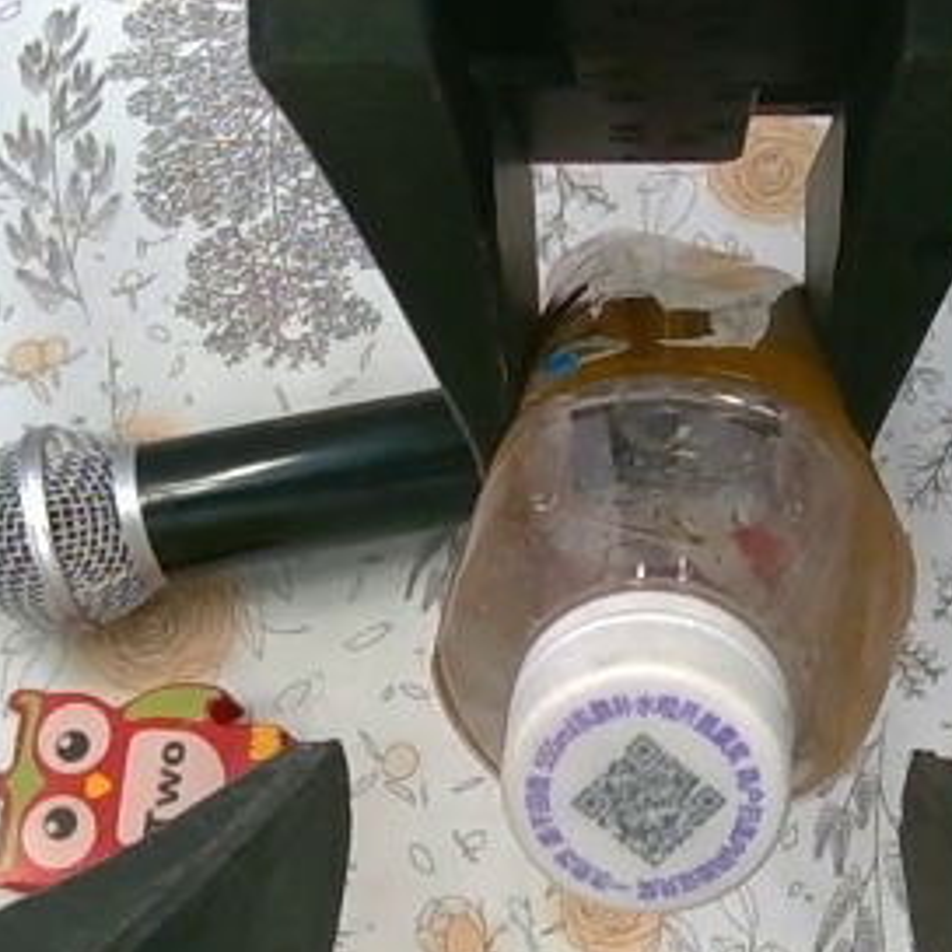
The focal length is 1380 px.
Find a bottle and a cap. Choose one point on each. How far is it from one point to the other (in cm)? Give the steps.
Bottle: at (684, 586), depth ≈ 15.4 cm
Cap: at (652, 719), depth ≈ 13.5 cm
Difference across the image ≈ 1.4 cm
Depth difference = 15.4 - 13.5 = 1.9 cm
Straight-line distance = √(difference across the image² + depth difference²) = √(1.4² + 1.9²) = 2.4 cm
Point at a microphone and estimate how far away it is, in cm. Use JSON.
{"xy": [78, 519], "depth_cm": 32.2}
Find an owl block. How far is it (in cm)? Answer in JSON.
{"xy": [99, 771], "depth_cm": 33.2}
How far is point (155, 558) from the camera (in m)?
0.334
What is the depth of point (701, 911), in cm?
34.3
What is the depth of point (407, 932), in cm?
34.0
